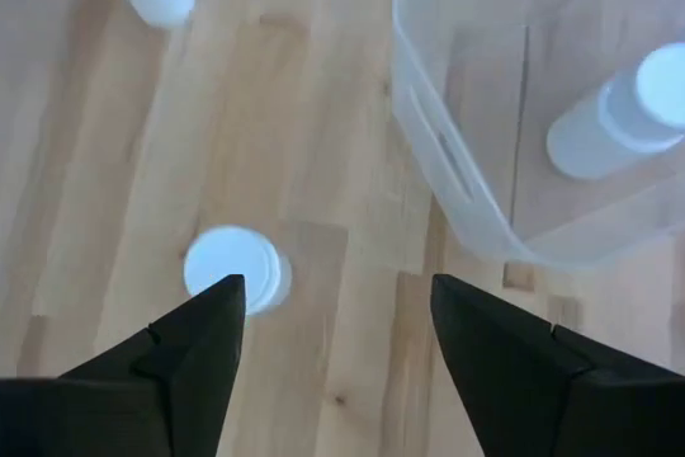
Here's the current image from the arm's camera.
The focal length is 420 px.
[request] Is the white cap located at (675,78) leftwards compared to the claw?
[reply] Nope
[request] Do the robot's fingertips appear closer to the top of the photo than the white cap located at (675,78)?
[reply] Nope
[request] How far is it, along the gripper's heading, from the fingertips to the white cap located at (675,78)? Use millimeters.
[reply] 79 mm
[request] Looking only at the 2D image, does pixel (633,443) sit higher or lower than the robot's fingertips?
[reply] Lower
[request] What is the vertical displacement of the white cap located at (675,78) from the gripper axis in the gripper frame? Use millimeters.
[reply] Up: 54 mm
